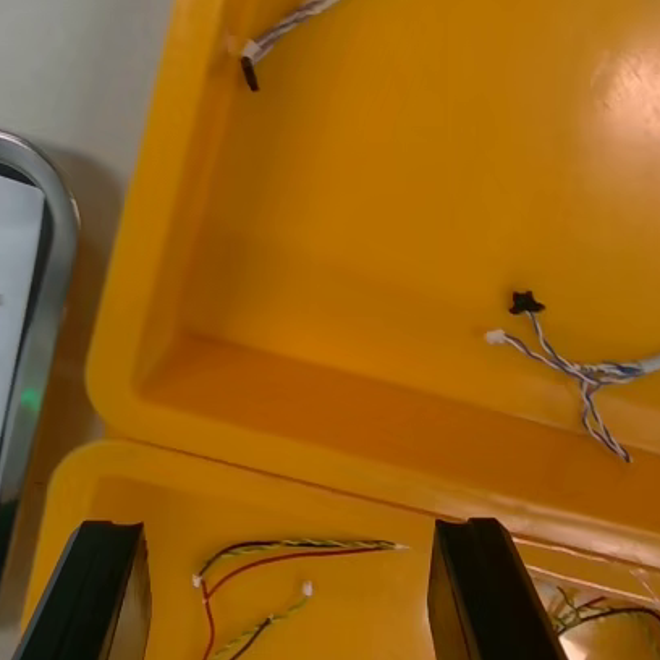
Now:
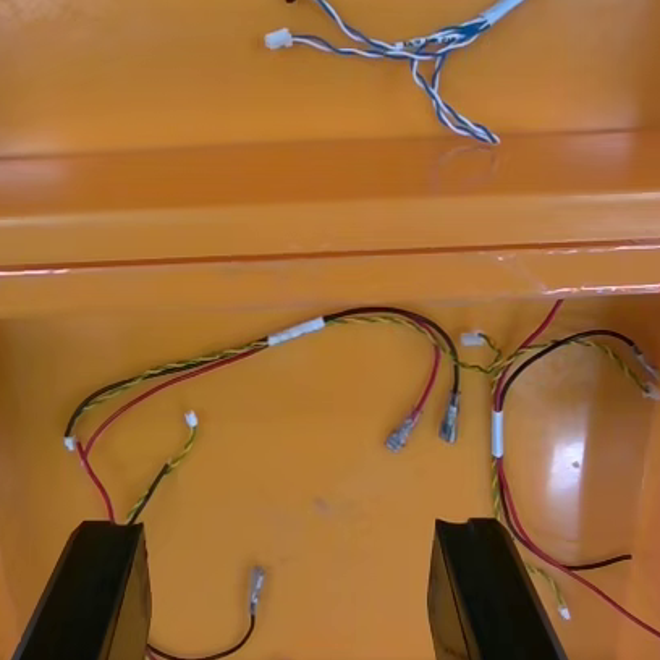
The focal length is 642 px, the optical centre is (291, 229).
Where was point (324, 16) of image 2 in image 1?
[531, 329]
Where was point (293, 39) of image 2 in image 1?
[504, 338]
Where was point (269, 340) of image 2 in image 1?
[395, 545]
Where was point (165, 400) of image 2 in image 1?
[291, 567]
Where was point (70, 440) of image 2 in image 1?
[198, 578]
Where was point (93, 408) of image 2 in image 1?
[229, 557]
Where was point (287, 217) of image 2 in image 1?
[505, 504]
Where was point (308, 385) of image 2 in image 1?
[408, 587]
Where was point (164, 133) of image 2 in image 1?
[380, 370]
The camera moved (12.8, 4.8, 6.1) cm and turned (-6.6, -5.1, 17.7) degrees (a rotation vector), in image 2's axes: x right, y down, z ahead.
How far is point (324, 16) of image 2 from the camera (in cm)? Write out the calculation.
Same point in image 1: (531, 329)
Lens distortion: small
Corrected for the turn = (531, 329) rotated by (6.6, 5.1, -17.7) degrees = (605, 169)
Parallax in x = 605 - 324 = 281 px
Pixels from centre = 605 - 291 = 314 px
Depth = (focal length × move right - pixels from centre × move ahead) / parallax = (642 × 12.8 - 314 × 6.1) / 281 = (8217.6 - 1915.4) / 281 = 6302.2 / 281 = 22.4 cm
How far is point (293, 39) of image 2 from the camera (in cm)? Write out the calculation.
Same point in image 1: (504, 338)
Lens distortion: small
Corrected for the turn = (504, 338) rotated by (6.6, 5.1, -17.7) degrees = (580, 186)
Parallax in x = 580 - 293 = 287 px
Pixels from centre = 580 - 291 = 289 px
Depth = (focal length × move right - pixels from centre × move ahead) / parallax = (642 × 12.8 - 289 × 6.1) / 287 = (8217.6 - 1762.9) / 287 = 6454.7 / 287 = 22.5 cm
